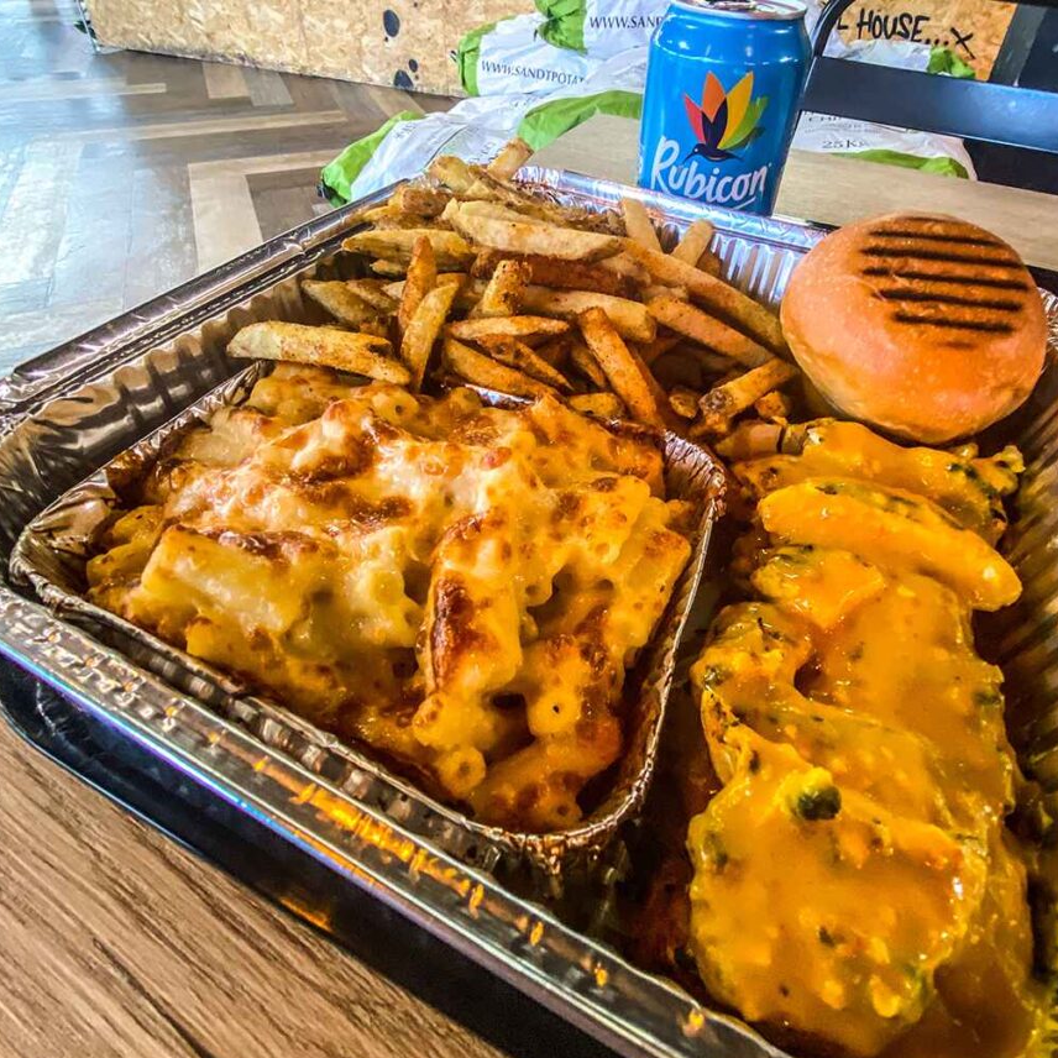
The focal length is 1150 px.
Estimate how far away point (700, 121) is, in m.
0.43
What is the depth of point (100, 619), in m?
0.28
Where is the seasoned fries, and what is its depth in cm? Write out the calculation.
Location: (548, 309)
Edges: (309, 278), (795, 370)
Size in the image = √((795 − 309)² + (370 − 278)²) = 495 px
Real size ≈ 16.3 cm
Depth = focal length × real size ÷ size in the image = 1150 × 16.3 ÷ 495 = 37.9 cm
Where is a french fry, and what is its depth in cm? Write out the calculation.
Location: (319, 349)
Edges: (235, 334), (408, 370)
Size in the image = √((408 − 235)² + (370 − 334)²) = 177 px
Real size ≈ 5.4 cm
Depth = focal length × real size ÷ size in the image = 1150 × 5.4 ÷ 177 = 35.1 cm
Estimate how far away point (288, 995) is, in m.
0.25
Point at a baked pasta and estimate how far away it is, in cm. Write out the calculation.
Location: (412, 576)
Edges: (139, 499), (644, 642)
Size in the image = √((644 − 139)² + (642 − 499)²) = 525 px
Real size ≈ 13.1 cm
Depth = focal length × real size ÷ size in the image = 1150 × 13.1 ÷ 525 = 28.7 cm
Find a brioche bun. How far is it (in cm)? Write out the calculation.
Location: (916, 324)
Edges: (786, 292), (1045, 357)
Size in the image = √((1045 − 786)² + (357 − 292)²) = 267 px
Real size ≈ 8.3 cm
Depth = focal length × real size ÷ size in the image = 1150 × 8.3 ÷ 267 = 35.7 cm
